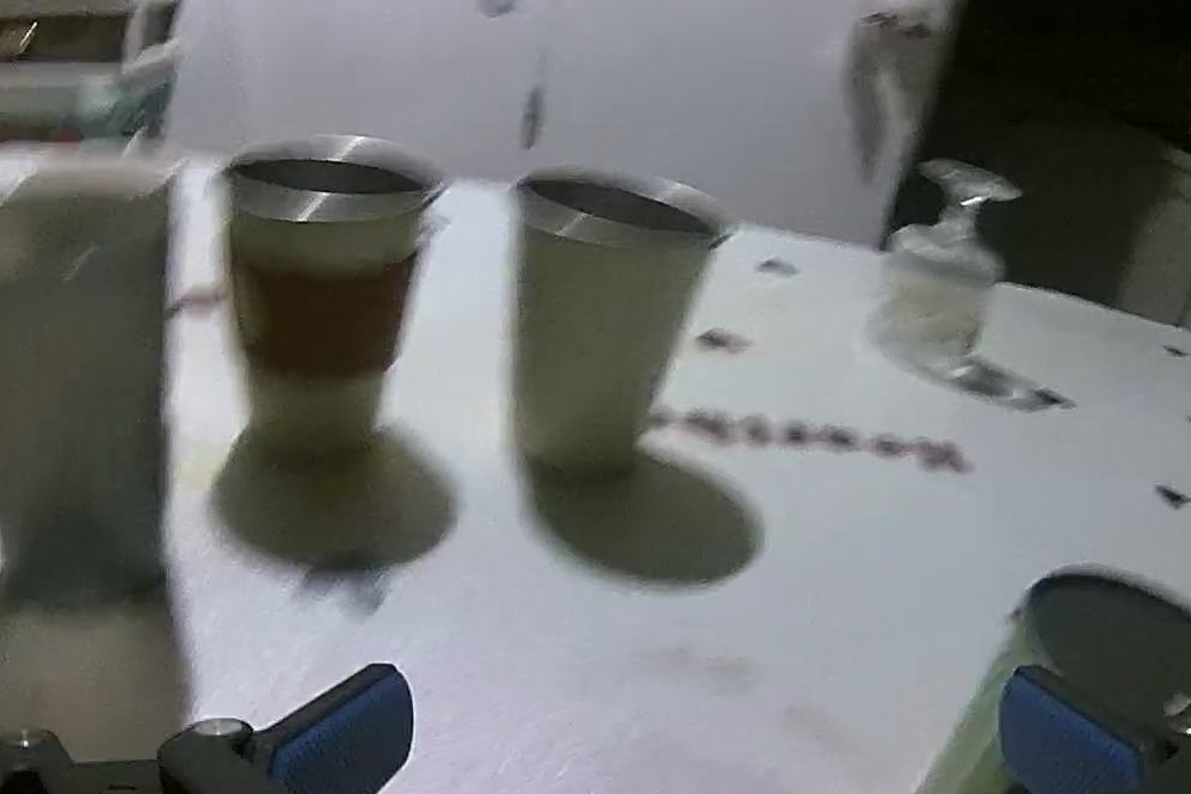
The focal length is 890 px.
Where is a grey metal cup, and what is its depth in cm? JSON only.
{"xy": [611, 253], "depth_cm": 28.5}
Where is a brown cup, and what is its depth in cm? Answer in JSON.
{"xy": [326, 216], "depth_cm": 25.2}
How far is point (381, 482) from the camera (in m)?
0.306
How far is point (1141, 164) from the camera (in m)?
2.153
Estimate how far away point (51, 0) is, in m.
0.736
